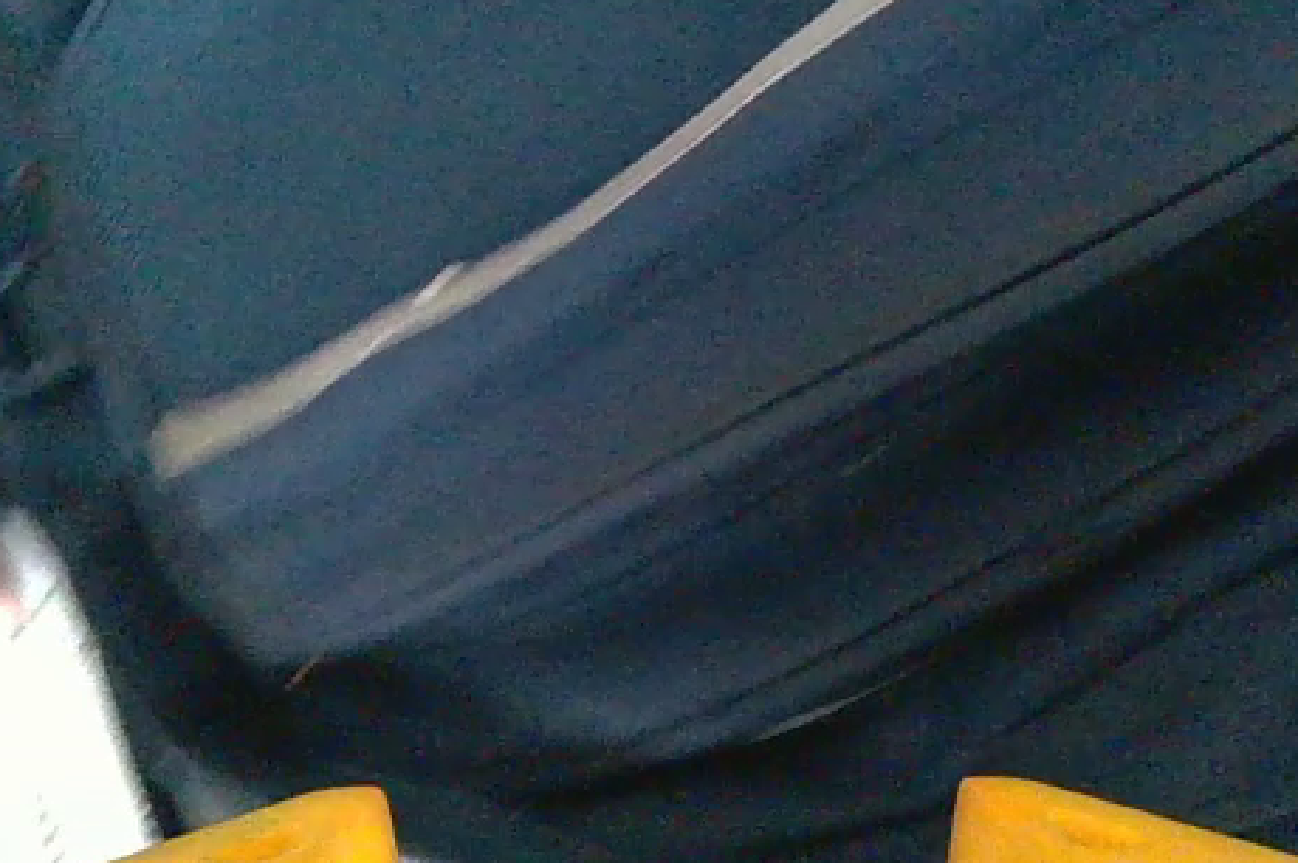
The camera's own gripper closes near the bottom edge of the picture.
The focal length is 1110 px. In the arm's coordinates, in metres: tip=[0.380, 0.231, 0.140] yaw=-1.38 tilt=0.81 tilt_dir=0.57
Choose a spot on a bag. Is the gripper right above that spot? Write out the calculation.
Bag: pixel (704, 300)
Spot straight below the gripper: (833, 807)
Error right in the image ≈ -0.013 m
Error up in the image ≈ 0.073 m
Image right, in the arm's axes = (cos(yaw), sin(yaw)) = (cos(-1.38), sin(-1.38)) = (0.190, -0.982)
Image up, in the arm's axes = (-sin(yaw), cos(yaw)) = (0.982, 0.190)
Move = error right * image right + error up * image up = -0.013 * (0.190, -0.982) + 0.073 * (0.982, 0.190) = (0.069, 0.027) m
New position = tip + move = (0.380, 0.231) + (0.069, 0.027) = (0.449, 0.258) m
Length of the move = sqrt(0.069^2 + 0.027^2) = 0.074 m
Lined up (within 0.02 m)? 0.074 >= 0.02, so no
